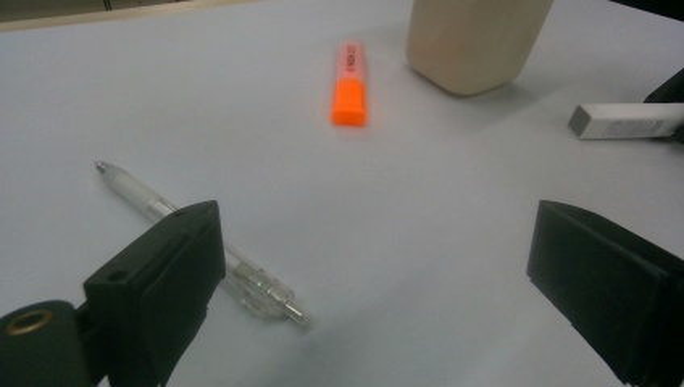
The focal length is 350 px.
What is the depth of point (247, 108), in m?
0.251
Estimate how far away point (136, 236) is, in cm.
16.9
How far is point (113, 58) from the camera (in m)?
0.291
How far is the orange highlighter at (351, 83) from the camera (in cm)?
25.9
